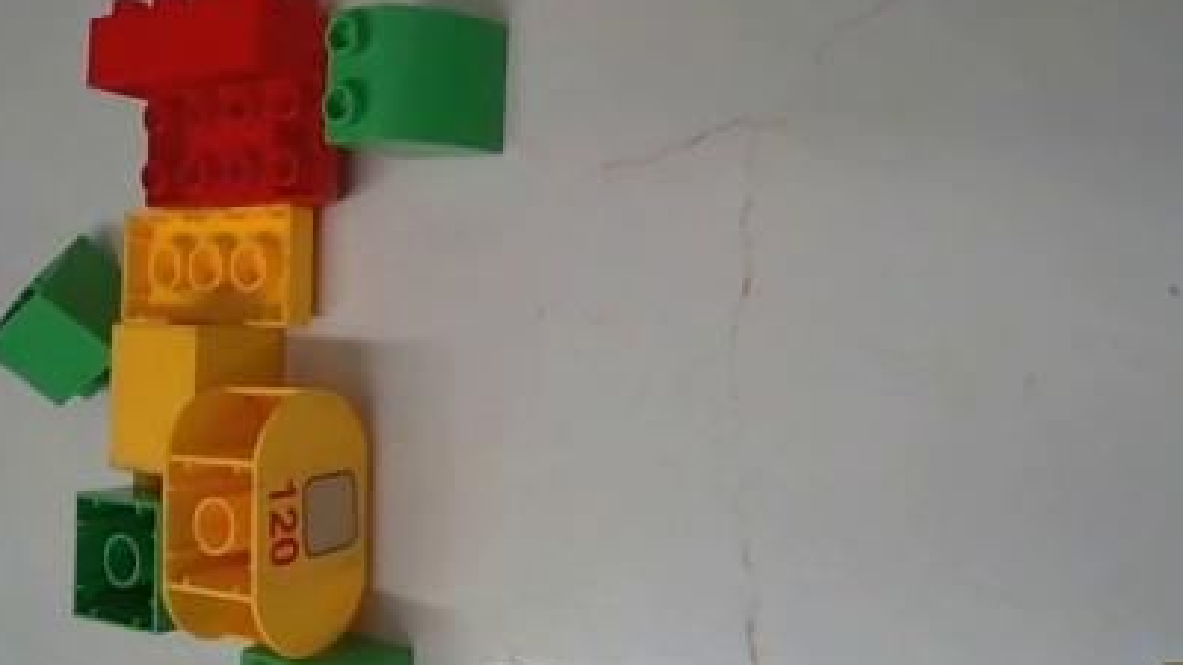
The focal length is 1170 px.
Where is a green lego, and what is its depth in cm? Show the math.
Pixel: (415, 72)
Opposite edges: (330, 75), (504, 82)
Size in the image = √((504 - 330)² + (82 - 75)²) = 174 px
Physical size ≈ 4.1 cm
Depth = focal length × physical size / size in the image = 1170 × 4.1 / 174 = 27.6 cm
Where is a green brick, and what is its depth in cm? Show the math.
Pixel: (119, 521)
Opposite edges: (124, 489), (124, 625)
Size in the image = 625 - 489 = 136 px
Physical size ≈ 3.4 cm
Depth = focal length × physical size / size in the image = 1170 × 3.4 / 136 = 29.2 cm
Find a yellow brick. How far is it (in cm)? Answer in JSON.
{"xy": [167, 367], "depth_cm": 29.3}
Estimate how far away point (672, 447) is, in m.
0.253
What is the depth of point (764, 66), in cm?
24.5
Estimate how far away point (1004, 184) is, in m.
0.220
